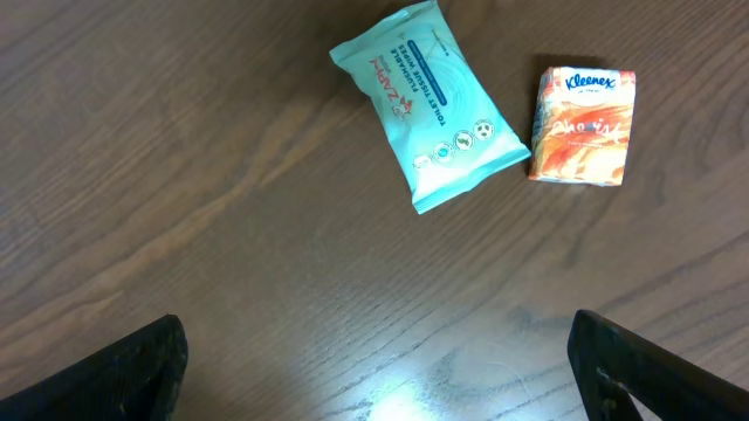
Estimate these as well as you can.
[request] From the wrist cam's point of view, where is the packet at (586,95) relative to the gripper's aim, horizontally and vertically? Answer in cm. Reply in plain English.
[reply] 13.6 cm to the right and 3.7 cm up in the end effector's frame.
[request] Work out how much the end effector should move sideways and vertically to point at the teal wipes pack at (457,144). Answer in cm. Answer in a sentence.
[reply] 5.6 cm to the right and 0.5 cm up should do it.
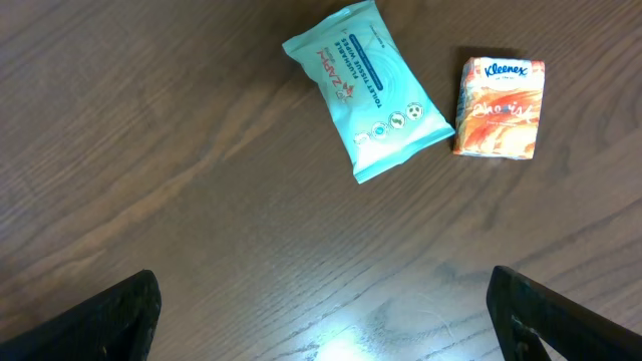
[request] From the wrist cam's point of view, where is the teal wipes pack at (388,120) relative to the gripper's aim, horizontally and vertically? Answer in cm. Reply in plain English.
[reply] 5.3 cm to the right and 0.8 cm up in the end effector's frame.
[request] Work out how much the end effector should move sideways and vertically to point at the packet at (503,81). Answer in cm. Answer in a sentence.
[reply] 13.6 cm to the right and 3.7 cm up should do it.
